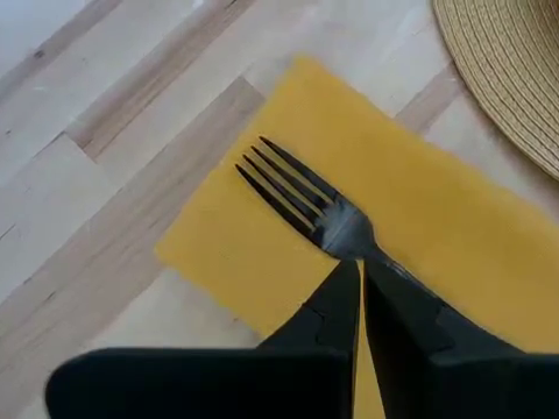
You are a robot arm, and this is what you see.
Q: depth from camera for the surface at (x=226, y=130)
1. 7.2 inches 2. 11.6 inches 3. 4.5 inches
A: 1.
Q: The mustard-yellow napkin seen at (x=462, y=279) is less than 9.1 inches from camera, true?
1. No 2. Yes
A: 2.
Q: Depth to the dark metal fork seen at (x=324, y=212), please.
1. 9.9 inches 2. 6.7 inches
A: 2.
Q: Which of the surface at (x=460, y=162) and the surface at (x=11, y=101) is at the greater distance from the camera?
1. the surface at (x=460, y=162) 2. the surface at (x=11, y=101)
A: 2.
